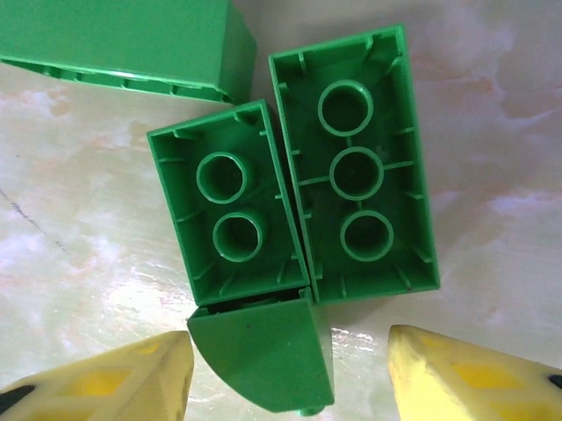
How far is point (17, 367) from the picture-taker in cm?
13.1

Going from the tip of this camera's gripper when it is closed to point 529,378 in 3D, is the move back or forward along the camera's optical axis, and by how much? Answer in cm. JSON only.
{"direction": "back", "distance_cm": 3.1}

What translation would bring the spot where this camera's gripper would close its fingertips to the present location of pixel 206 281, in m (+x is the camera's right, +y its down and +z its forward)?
(-0.023, -0.017, 0.003)

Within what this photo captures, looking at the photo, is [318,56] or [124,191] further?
[124,191]

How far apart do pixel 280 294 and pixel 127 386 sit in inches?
1.58

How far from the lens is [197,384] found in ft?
0.404

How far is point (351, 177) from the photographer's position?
0.097 m

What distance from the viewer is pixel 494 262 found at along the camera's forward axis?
10.4 cm

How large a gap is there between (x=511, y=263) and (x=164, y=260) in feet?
0.365

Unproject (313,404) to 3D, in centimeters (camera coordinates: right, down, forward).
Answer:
(0.7, 4.9, 8.6)

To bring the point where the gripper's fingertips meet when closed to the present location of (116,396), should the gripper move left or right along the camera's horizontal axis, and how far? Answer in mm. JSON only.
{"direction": "left", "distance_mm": 32}

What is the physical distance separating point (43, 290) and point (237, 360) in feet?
0.283

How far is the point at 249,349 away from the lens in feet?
0.278

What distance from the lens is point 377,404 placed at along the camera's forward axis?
11.6cm

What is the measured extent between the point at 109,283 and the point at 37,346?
0.041 meters

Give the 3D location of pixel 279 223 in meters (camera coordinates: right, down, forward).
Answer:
(-0.001, 0.003, 0.096)

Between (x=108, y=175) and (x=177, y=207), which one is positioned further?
(x=108, y=175)

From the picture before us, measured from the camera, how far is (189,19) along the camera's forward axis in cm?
7.3

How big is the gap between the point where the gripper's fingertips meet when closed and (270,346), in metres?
0.011

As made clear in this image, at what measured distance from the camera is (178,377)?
84 millimetres

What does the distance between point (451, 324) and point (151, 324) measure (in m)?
0.102

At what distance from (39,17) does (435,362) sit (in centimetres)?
11.4

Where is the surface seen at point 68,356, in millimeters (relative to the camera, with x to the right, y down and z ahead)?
(-81, 55, 128)

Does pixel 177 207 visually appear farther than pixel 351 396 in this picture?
No

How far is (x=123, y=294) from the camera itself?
12.1 cm
